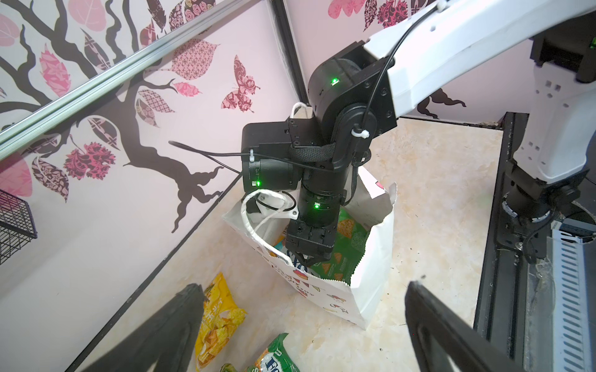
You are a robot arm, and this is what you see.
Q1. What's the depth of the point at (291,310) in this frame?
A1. 450 mm.

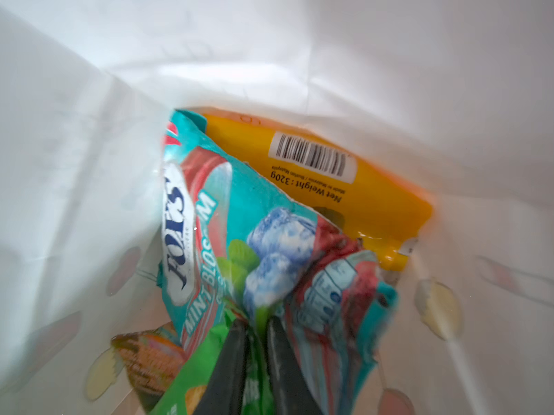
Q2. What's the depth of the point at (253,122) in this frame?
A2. 121 mm.

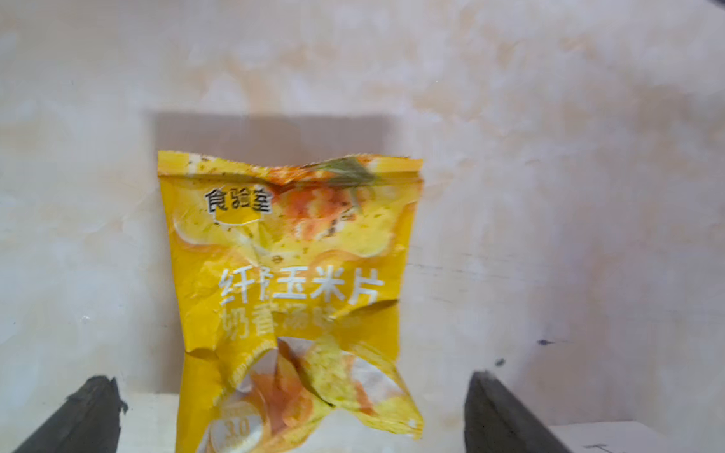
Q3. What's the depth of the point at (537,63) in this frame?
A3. 315 mm.

